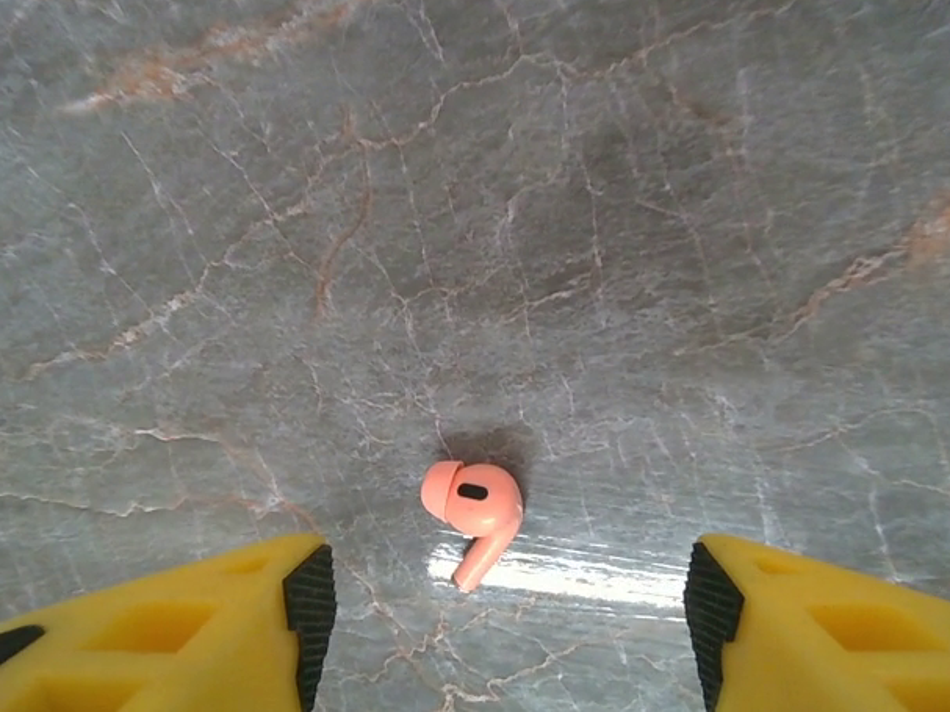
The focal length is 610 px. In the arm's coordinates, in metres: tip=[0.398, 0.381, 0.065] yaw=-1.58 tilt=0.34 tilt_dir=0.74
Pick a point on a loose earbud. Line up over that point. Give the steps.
Loose earbud: pixel (473, 509)
Spot straight below the gripper: (553, 453)
Error right in the picture ≈ -0.015 m
Error up in the picture ≈ -0.008 m
Picture right, in the arm's axes = (cos(yaw), sin(yaw)) = (cos(-1.58), sin(-1.58)) = (-0.009, -1.000)
Picture up, in the arm's axes = (-sin(yaw), cos(yaw)) = (1.000, -0.009)
Move = error right × picture right + error up × picture up = -0.015 × (-0.009, -1.000) + (-0.008) × (1.000, -0.009) = (-0.008, 0.015) m
Goal = tip + move = (0.398, 0.381) + (-0.008, 0.015) = (0.390, 0.396) m
Length of the move = √((-0.008)² + 0.015²) = 0.017 m
Lined up to begin with (within 0.02 m)? 0.017 < 0.02, so yes
